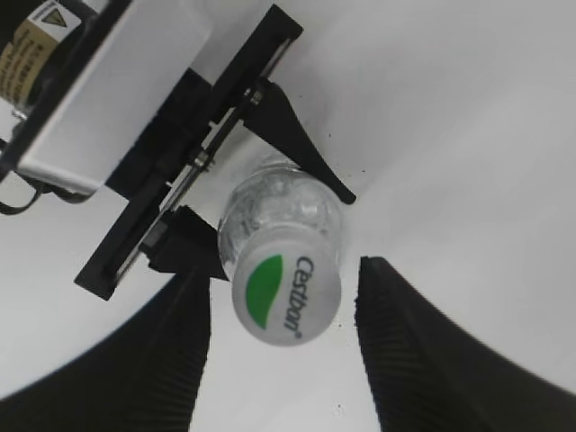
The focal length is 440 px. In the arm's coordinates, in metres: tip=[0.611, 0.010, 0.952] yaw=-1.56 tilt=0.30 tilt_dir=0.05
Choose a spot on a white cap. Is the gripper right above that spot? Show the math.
White cap: at (286, 284)
Spot straight below the gripper: (285, 292)
Offset right in the image ≈ 0.000 m
Offset up in the image ≈ 0.002 m
Image right, in the arm's axes = (cos(yaw), sin(yaw)) = (cos(-1.56), sin(-1.56)) = (0.011, -1.000)
Image up, in the arm's axes = (-sin(yaw), cos(yaw)) = (1.000, 0.011)
Move = offset right · image right + offset up · image up = 0.000 · (0.011, -1.000) + 0.002 · (1.000, 0.011) = (0.002, 0.000) m
Target = tip + move = (0.611, 0.010) + (0.002, 0.000) = (0.613, 0.010) m
Distance to move = √(0.002² + 0.000²) = 0.002 m
Lined up (within 0.02 m)? 0.002 < 0.02, so yes
